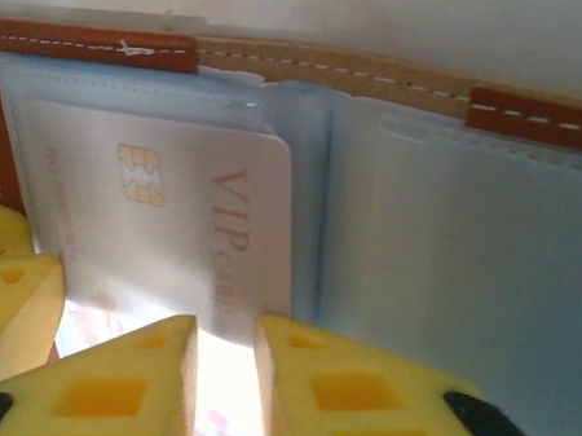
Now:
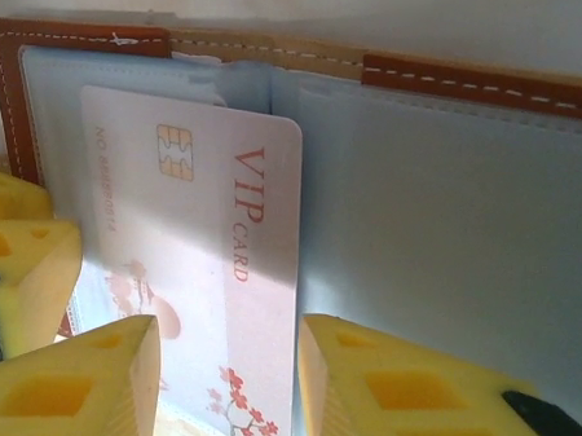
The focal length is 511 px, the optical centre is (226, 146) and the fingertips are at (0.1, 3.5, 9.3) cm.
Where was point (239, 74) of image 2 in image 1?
[286, 98]
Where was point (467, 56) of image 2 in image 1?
out of view
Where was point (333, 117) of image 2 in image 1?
[415, 160]
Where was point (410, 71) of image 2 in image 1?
[543, 115]
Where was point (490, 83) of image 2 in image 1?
out of view
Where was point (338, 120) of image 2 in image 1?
[422, 165]
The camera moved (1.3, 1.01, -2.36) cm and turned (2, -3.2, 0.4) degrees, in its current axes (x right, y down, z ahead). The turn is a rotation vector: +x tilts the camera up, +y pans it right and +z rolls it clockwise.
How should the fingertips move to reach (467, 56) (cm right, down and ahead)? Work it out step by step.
Match in image 1: out of view, so can't triangulate
Depth ~ 8.5 cm
Right of the camera = (x - centre x) * depth / focal length = (467 - 226) * 8.5 / 511 = 4.0 cm
Down from the camera = (y - centre y) * depth / focal length = (56 - 146) * 8.5 / 511 = -1.5 cm
From the fingertips = (right, down, depth) - fingertips = (4.0, -1.5, 8.5) - (0.1, 3.5, 9.3) = (3.9, -5.0, -0.8) cm
Between the fingers? no
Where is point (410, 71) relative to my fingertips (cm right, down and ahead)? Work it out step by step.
Match in image 1: (543, 115)
Lens distortion: small
Corrected for the turn = (543, 115) rotated by (-2, 3.2, -0.4) degrees = (583, 130)
Shift in x = 583 - 410 = 173 px
Pixels from centre = 583 - 226 = 357 px
Depth = (focal length * move right - pixels from centre * move ahead) / shift = (511 * 1.3 - 357 * (-2.36)) / 173 = (664.3 - (-842.52)) / 173 = 1506.82 / 173 = 8.7 cm
Right of the camera = (x - centre x) * depth / focal length = (410 - 226) * 8.7 / 511 = 3.1 cm
Down from the camera = (y - centre y) * depth / focal length = (71 - 146) * 8.7 / 511 = -1.3 cm
From the fingertips = (right, down, depth) - fingertips = (3.1, -1.3, 8.7) - (0.1, 3.5, 9.3) = (3.0, -4.8, -0.6) cm
Between the fingers? no
